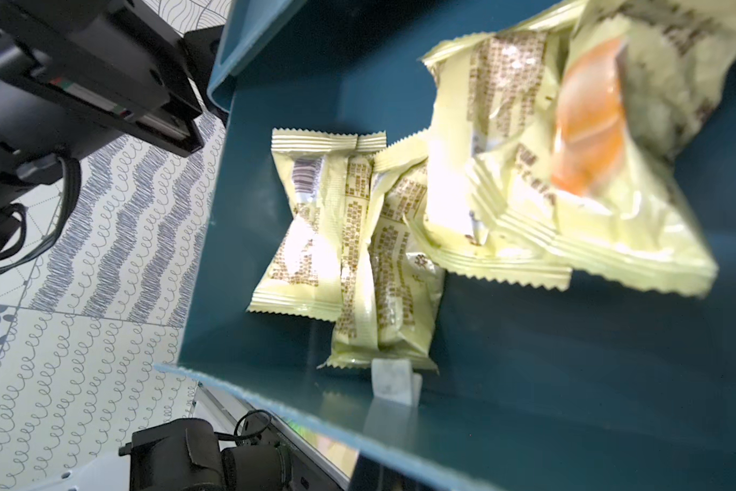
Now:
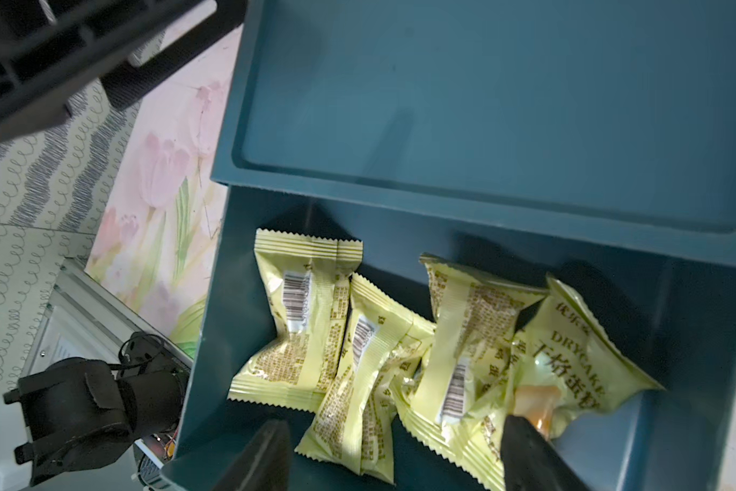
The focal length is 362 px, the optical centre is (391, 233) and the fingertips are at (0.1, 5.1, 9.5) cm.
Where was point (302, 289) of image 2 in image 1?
[314, 166]
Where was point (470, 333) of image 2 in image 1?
[489, 104]
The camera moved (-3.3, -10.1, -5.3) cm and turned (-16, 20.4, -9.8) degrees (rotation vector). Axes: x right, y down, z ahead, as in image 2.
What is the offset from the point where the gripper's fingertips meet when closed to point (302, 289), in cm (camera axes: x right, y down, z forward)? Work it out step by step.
In image 1: (314, 166)
Lens distortion: small
Corrected for the turn = (314, 166) rotated by (16, -20.4, 9.8) degrees = (169, 1)
Parallax in y = 1 - 289 = -288 px
Pixels from centre = 1 - 233 = -232 px
Depth = (focal length × move down - pixels from centre × move ahead) / parallax = (362 × (-10.1) - (-232) × (-5.3)) / (-288) = (-3656.2 - 1229.6) / (-288) = -4885.8 / (-288) = 17.0 cm
Right of the camera ≈ -4.2 cm
Down from the camera ≈ 2.4 cm
Offset = (right, down, depth) - fingertips = (-4.2, 2.4, 17.0) - (0.1, 5.1, 9.5) = (-4.3, -2.7, 7.5) cm
If I closed now, would that point be between the fingertips? no
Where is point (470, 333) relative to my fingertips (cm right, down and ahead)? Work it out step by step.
In image 1: (489, 104)
Lens distortion: small
Corrected for the turn = (489, 104) rotated by (16, -20.4, 9.8) degrees = (394, -7)
Parallax in y = -7 - 333 = -340 px
Pixels from centre = -7 - 233 = -240 px
Depth = (focal length × move down - pixels from centre × move ahead) / parallax = (362 × (-10.1) - (-240) × (-5.3)) / (-340) = (-3656.2 - 1272) / (-340) = -4928.2 / (-340) = 14.5 cm
Right of the camera ≈ 3.2 cm
Down from the camera ≈ 3.7 cm
Offset = (right, down, depth) - fingertips = (3.2, 3.7, 14.5) - (0.1, 5.1, 9.5) = (3.1, -1.4, 5.0) cm
If I closed now, would that point be between the fingertips? no
